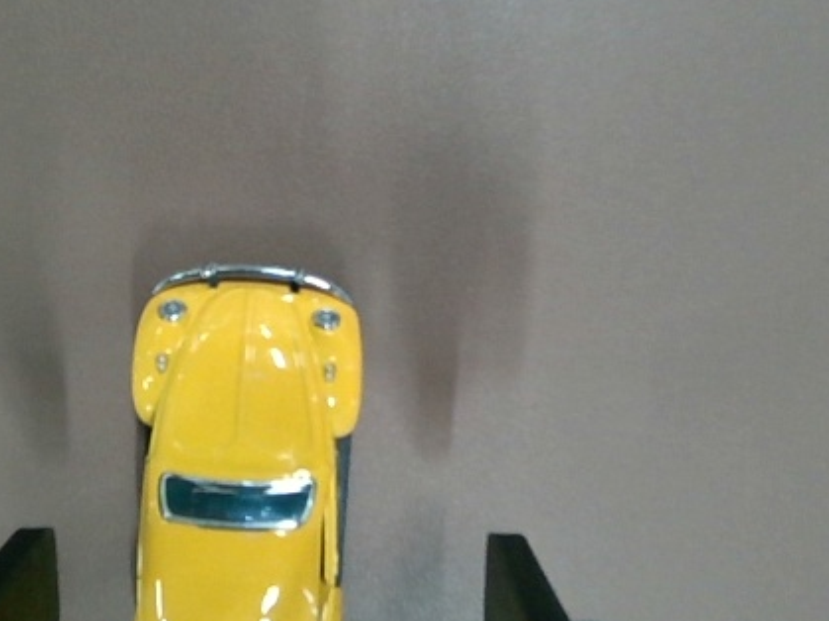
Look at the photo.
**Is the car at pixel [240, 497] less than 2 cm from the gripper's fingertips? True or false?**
False.

